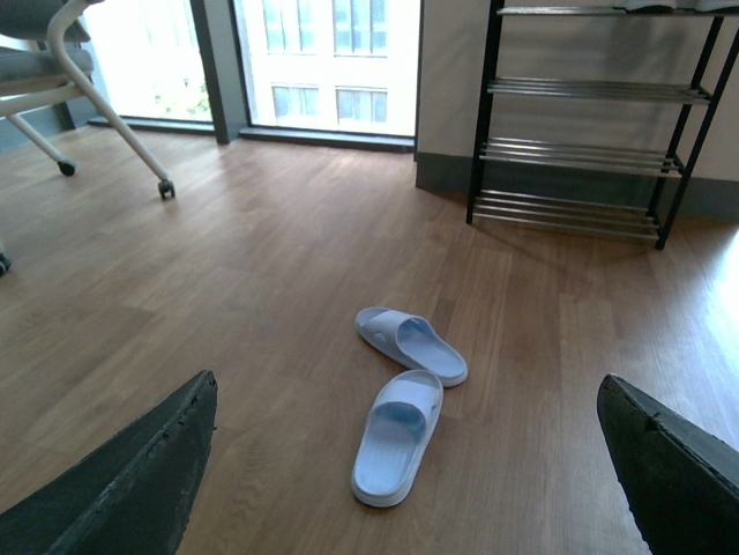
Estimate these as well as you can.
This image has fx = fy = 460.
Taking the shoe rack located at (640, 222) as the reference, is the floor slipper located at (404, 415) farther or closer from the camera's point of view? Closer
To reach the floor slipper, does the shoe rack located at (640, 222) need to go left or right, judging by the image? Left
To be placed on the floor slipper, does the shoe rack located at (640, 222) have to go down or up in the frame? Down
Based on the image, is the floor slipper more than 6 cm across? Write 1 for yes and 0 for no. 1
